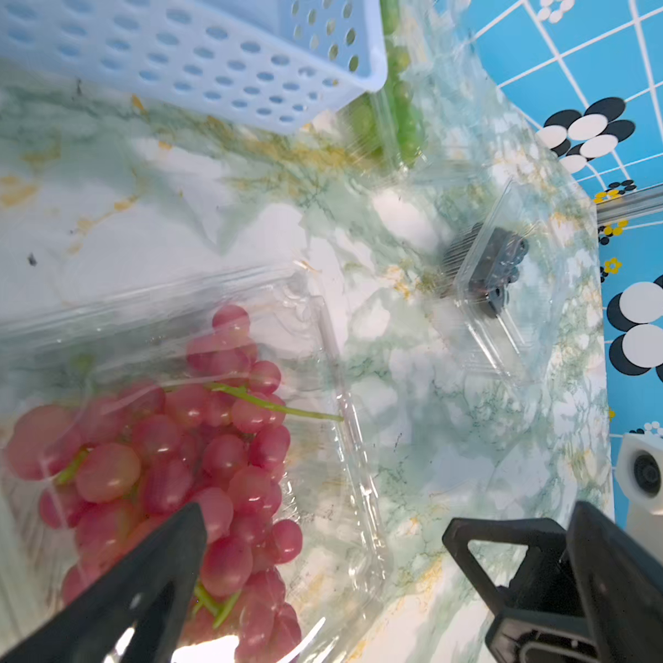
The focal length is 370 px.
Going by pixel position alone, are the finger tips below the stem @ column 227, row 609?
no

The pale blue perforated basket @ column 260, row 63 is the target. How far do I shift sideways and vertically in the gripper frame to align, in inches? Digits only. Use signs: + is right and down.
[-2.3, -4.2]

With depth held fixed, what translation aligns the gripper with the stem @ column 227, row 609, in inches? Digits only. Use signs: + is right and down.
[-2.3, 2.7]

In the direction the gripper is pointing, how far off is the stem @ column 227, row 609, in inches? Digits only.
0.6

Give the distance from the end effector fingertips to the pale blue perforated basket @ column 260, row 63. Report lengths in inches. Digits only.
7.5

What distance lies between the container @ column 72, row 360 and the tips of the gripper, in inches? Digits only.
6.2

